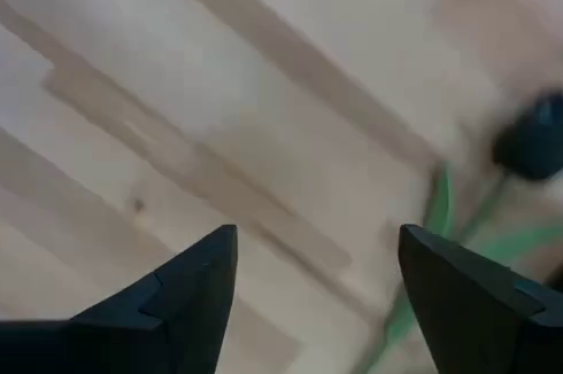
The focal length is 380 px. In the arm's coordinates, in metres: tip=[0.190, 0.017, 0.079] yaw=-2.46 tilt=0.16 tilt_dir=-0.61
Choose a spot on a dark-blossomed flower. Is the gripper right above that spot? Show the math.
Dark-blossomed flower: at (548, 132)
Going straight down, the gripper lands at: (320, 181)
Error right in the image ≈ 0.100 m
Error up in the image ≈ 0.028 m
Image right, in the arm's axes = (cos(yaw), sin(yaw)) = (cos(-2.46), sin(-2.46)) = (-0.777, -0.630)
Image up, in the arm's axes = (-sin(yaw), cos(yaw)) = (0.630, -0.777)
Move = error right × image right + error up × image up = 0.100 × (-0.777, -0.630) + 0.028 × (0.630, -0.777) = (-0.060, -0.085) m
Target = tip + move = (0.190, 0.017) + (-0.060, -0.085) = (0.130, -0.068) m
Distance to move = √((-0.060)² + (-0.085)²) = 0.104 m
Lined up (within 0.02 m)? 0.104 ≥ 0.02, so no
